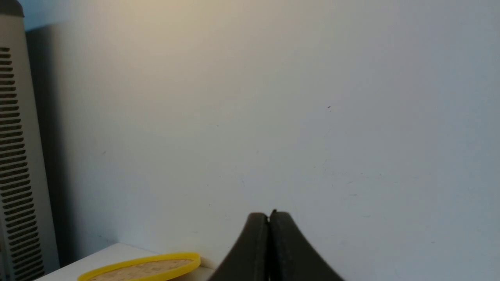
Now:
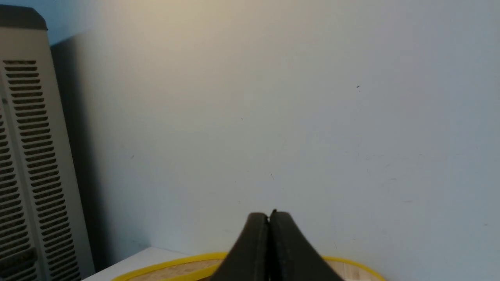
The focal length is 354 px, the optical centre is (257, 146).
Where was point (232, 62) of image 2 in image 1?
[212, 70]
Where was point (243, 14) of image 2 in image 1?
[225, 25]
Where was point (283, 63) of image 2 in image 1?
[261, 76]
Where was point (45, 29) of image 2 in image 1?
[21, 16]
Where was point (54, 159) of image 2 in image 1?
[23, 150]
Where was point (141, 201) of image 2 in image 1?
[111, 197]
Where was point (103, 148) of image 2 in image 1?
[74, 141]
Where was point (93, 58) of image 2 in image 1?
[70, 51]
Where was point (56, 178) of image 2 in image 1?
[24, 170]
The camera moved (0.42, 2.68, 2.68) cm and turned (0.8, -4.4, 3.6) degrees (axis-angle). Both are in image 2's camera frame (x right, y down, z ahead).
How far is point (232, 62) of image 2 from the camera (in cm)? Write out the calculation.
Match in image 1: (212, 70)
Lens distortion: small
Corrected for the turn = (212, 70) rotated by (-0.8, 4.4, -3.6) degrees = (235, 78)
Disparity in y = 78 - 62 = 16 px
Pixels from centre = 78 - 146 = -68 px
Depth = (focal length · move down - pixels from centre · move ahead) / disparity = (354 · 2.68 - (-68) · 2.68) / 16 = (948.72 - (-182.24)) / 16 = 1130.96 / 16 = 70.7 cm
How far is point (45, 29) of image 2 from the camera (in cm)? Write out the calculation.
Match in image 1: (21, 16)
Lens distortion: small
Corrected for the turn = (21, 16) rotated by (-0.8, 4.4, -3.6) degrees = (52, 41)
Disparity in y = 41 - 29 = 12 px
Pixels from centre = 41 - 146 = -105 px
Depth = (focal length · move down - pixels from centre · move ahead) / disparity = (354 · 2.68 - (-105) · 2.68) / 12 = (948.72 - (-281.4)) / 12 = 1230.12 / 12 = 102.5 cm
